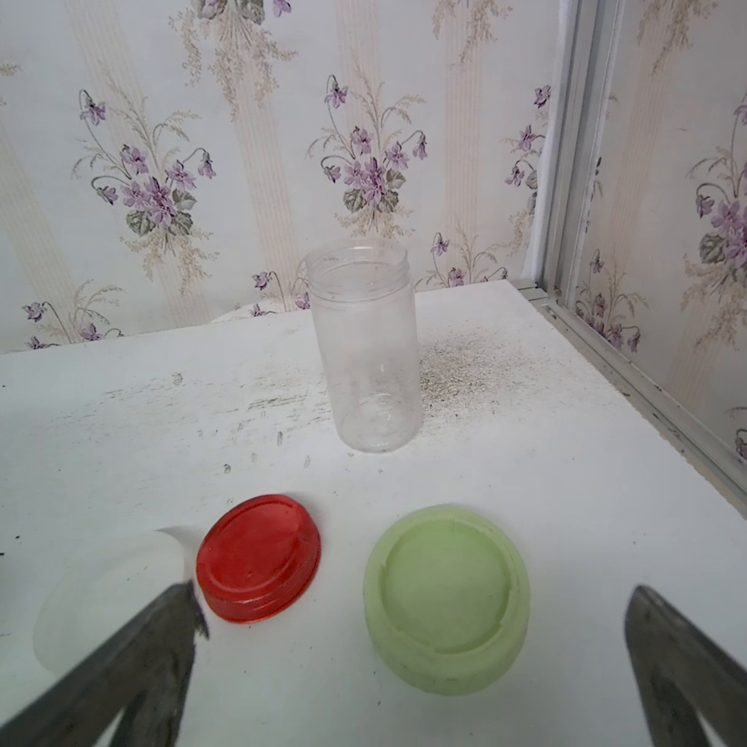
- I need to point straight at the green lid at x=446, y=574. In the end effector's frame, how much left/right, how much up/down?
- right: 1.9 centimeters, down: 9.3 centimeters
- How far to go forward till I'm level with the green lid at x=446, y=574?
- around 8.5 centimeters
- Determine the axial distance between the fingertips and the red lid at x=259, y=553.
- around 9.3 centimeters
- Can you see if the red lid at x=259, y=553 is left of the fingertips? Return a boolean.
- true
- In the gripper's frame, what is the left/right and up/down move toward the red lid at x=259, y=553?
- left: 7.8 centimeters, down: 9.0 centimeters
